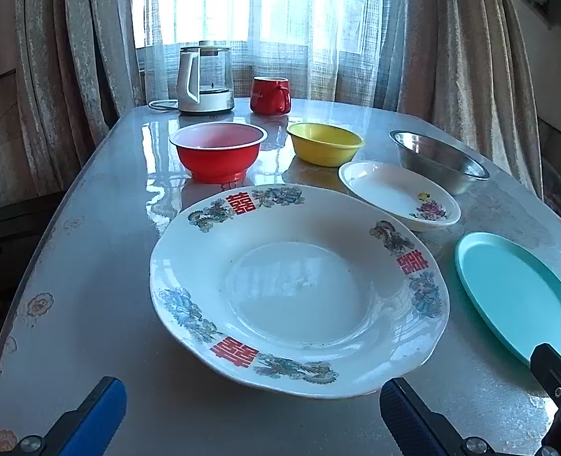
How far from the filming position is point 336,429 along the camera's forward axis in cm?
13.5

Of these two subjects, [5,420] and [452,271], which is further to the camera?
[452,271]

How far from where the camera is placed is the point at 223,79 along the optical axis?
683mm

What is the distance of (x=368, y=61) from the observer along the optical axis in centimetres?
109.6

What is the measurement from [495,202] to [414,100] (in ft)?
2.80

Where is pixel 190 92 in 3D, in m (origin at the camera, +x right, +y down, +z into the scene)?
(-0.183, -0.303, 0.598)

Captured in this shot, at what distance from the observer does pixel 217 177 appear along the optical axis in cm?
35.2

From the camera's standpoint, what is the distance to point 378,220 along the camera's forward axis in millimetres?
251

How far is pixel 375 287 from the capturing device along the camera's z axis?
8.34 inches

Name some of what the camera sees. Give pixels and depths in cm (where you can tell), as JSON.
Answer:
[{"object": "red mug", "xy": [270, 96], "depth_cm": 64.2}, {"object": "glass kettle", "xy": [204, 84]}, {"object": "patterned plate", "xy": [300, 290], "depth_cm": 21.0}]

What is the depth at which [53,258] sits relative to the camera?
223 mm

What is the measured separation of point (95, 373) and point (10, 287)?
1066mm

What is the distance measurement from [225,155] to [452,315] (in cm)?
27.4

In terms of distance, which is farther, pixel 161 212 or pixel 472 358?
pixel 161 212

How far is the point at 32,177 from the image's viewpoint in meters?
0.95

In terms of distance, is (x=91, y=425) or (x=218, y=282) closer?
(x=91, y=425)

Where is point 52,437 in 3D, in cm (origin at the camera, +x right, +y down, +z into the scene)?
(-6.1, 5.3, 4.9)

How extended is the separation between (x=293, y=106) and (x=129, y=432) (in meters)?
0.82
